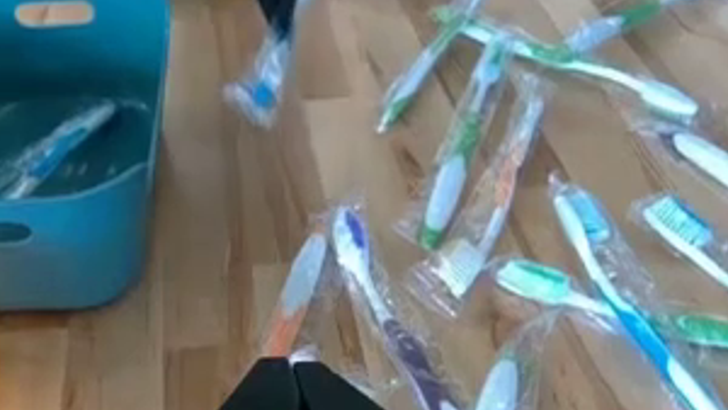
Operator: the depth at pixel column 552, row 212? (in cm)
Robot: about 42.2 cm
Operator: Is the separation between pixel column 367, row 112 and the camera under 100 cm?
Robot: yes
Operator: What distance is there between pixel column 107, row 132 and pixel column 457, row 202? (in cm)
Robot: about 20.3 cm
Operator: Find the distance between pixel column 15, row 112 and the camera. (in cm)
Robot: about 46.7 cm
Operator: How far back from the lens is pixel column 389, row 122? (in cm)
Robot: about 48.2 cm
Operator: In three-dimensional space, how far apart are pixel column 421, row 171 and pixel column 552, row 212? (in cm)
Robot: about 7.2 cm
